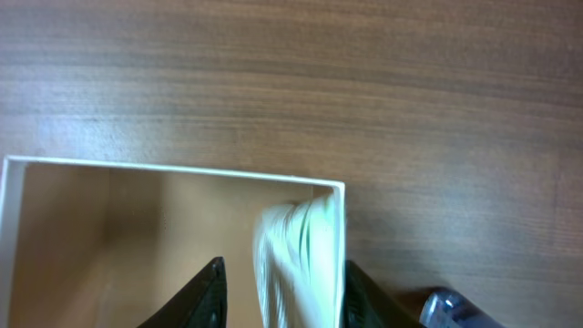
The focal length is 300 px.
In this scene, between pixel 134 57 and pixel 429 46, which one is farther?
pixel 429 46

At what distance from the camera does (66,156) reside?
255 mm

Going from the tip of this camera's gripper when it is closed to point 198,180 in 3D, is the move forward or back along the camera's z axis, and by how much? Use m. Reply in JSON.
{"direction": "forward", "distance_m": 0.166}

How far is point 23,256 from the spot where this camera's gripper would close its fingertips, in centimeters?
16.9

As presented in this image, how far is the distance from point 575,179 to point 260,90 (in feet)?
1.051

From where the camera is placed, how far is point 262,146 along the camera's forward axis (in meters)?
0.268

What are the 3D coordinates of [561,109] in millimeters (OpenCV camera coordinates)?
(273, -53, 293)

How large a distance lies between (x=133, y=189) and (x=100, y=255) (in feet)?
0.201

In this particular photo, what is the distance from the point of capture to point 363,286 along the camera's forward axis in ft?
0.238

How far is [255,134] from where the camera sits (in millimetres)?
268

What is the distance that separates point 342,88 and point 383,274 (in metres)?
0.176

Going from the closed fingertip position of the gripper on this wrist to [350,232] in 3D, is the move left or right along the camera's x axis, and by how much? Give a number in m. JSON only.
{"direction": "right", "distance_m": 0.056}

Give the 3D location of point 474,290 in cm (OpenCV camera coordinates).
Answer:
(17.5, 12.0, 27.7)

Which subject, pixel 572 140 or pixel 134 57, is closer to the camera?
pixel 134 57

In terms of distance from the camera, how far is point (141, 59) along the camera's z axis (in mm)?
263

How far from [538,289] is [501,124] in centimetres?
16.3

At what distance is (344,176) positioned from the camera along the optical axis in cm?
27.2

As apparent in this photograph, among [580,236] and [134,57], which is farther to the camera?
[580,236]

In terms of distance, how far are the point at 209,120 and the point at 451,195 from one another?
0.237m

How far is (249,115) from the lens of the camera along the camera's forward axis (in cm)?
26.9

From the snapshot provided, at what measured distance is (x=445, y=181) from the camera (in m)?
0.280

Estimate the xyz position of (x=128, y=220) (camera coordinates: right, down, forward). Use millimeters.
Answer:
(-139, 50, 255)

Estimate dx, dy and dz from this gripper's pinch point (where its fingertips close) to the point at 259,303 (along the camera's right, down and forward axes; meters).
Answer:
(-0.026, 0.089, 0.164)

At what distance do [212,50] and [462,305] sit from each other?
0.319 meters

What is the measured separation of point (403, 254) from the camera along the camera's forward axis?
0.273 meters
